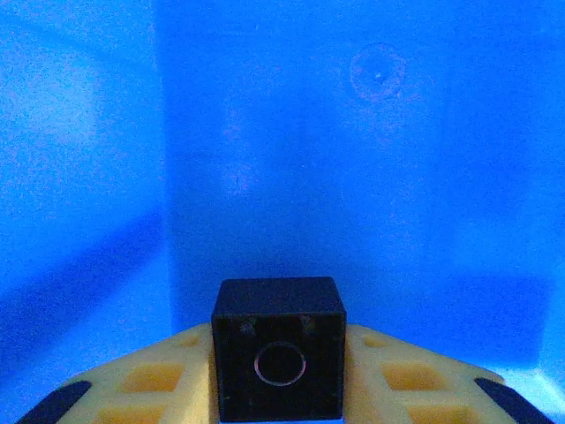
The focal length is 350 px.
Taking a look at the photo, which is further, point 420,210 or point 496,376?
point 420,210

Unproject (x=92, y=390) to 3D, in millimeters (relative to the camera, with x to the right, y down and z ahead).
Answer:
(-32, 31, 60)

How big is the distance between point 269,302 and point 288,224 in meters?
0.029

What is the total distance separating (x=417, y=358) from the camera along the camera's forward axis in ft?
0.232

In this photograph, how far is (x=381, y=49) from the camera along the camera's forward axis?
93 millimetres

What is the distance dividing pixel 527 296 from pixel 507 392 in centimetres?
6.2

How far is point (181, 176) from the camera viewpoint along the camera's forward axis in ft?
0.336

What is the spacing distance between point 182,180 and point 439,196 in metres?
0.076

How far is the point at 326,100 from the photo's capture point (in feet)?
0.318

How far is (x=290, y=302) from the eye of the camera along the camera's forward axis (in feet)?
0.282

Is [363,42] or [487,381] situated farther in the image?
[363,42]

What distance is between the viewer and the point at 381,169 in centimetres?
10.1

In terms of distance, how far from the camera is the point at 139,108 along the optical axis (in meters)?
0.091

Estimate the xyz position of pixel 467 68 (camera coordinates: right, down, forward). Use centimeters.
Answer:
(5.1, -3.9, 9.3)

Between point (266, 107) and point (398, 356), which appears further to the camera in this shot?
point (266, 107)

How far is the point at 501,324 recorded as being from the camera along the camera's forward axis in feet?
0.359

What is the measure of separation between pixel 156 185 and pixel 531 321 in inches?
4.86
